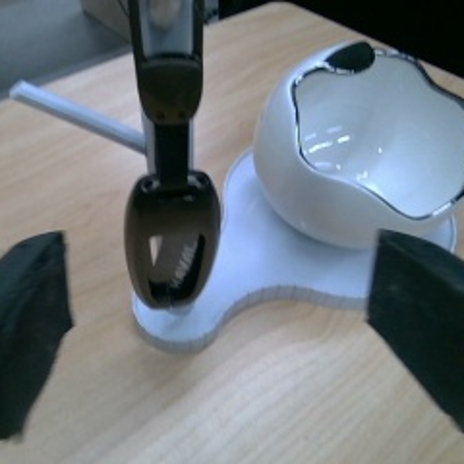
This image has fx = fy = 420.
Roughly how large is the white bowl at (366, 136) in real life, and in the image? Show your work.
True span ~ 12.2 cm
Edges: (277, 88), (451, 214)
Span in pixels = sqrt((451 - 277)**2 + (214 - 88)**2) = 215 px
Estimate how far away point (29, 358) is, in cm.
7.6
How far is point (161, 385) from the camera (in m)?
0.24
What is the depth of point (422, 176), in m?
0.28
